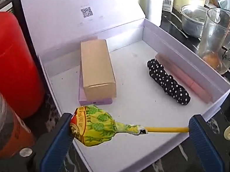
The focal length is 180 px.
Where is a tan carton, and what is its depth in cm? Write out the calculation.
Location: (97, 71)
Edges: (80, 75), (113, 69)
Size in pixels = sqrt((113 - 80)**2 + (75 - 69)**2) = 34 px
Actual size ~ 4.6 cm
Distance from the camera = focal length * actual size / size in pixels = 180 * 4.6 / 34 = 24.4 cm
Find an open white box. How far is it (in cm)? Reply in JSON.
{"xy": [216, 79], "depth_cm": 25.5}
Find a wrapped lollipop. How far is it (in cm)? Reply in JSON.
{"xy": [96, 128], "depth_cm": 9.7}
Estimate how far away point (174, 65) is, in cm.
31.4
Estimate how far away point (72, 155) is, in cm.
21.5
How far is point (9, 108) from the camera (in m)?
0.17
